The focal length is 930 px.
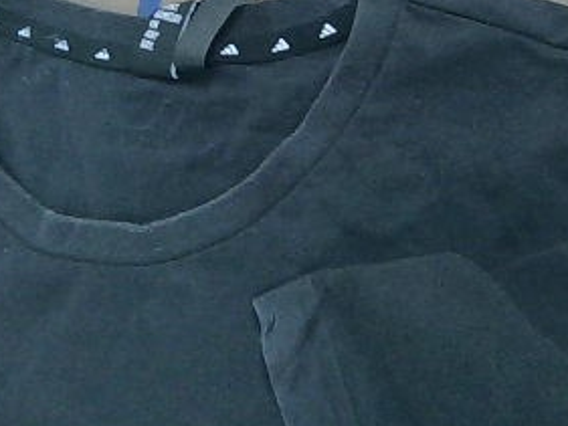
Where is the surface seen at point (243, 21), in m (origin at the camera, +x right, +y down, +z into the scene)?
(-0.015, -0.073, 0.352)

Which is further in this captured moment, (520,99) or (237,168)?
(237,168)

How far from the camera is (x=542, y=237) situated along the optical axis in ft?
1.01

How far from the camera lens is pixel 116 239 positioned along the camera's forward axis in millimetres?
353

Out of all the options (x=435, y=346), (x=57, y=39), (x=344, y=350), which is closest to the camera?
(x=435, y=346)

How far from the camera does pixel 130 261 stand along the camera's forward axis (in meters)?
0.35

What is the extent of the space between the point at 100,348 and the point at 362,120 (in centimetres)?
12.8

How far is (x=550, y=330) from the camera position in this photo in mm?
301

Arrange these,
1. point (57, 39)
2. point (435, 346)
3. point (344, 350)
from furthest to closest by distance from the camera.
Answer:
point (57, 39) → point (344, 350) → point (435, 346)

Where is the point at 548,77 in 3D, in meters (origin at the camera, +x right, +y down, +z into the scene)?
(0.090, -0.046, 0.316)

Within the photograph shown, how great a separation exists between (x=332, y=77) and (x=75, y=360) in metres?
0.14

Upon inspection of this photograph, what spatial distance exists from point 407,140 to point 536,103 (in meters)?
0.04

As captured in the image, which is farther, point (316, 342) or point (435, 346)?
point (316, 342)

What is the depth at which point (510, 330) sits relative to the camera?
287mm

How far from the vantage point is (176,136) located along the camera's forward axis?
0.36m

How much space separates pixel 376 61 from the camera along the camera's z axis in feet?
1.09

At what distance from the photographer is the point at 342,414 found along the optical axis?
31.4 centimetres

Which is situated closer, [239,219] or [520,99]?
[520,99]

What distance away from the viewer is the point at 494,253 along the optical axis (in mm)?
313

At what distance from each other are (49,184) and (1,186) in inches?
0.80

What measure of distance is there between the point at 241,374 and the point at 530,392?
3.97 inches

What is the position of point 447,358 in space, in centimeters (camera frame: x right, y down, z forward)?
(4.9, 4.4, 29.1)

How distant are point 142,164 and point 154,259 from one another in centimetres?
3.8
